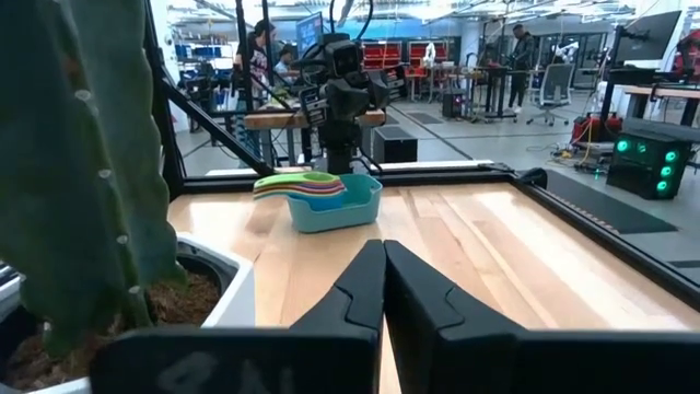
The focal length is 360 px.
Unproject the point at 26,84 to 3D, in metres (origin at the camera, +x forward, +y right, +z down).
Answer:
(0.113, -0.105, -0.036)

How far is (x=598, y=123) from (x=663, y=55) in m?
0.95

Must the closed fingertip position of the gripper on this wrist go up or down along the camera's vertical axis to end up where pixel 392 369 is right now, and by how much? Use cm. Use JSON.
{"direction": "down", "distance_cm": 13.1}

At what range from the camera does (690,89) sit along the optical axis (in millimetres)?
2692

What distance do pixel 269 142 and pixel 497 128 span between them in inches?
154.33

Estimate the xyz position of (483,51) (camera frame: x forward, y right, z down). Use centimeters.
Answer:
(508.6, 196.9, -208.0)

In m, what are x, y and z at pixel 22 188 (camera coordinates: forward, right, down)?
(0.125, -0.118, -0.002)

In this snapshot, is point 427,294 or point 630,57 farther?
point 630,57

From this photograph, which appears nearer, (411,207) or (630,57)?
(411,207)

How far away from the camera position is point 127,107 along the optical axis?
153 millimetres

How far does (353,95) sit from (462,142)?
418.7cm

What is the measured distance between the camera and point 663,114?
3373 mm

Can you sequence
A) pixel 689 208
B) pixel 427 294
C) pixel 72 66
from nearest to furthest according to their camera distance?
pixel 427 294
pixel 72 66
pixel 689 208

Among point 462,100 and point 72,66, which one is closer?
point 72,66

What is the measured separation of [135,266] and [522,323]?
1.118 feet

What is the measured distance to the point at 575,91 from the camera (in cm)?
510.7

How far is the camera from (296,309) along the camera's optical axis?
0.38 m

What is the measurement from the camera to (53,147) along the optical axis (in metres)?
0.12

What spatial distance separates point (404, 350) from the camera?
75 mm

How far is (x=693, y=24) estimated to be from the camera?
297.6cm

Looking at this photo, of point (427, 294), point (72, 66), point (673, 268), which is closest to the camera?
point (427, 294)

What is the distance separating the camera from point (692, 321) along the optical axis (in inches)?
13.27

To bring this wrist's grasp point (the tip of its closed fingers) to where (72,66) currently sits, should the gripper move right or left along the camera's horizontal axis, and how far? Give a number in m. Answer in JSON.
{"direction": "left", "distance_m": 0.104}

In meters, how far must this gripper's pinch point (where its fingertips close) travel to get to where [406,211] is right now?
0.53

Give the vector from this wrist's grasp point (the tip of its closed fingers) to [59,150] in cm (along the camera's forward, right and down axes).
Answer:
(1.5, -11.4, -3.4)

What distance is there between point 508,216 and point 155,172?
55.5cm

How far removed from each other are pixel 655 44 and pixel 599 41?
6.006ft
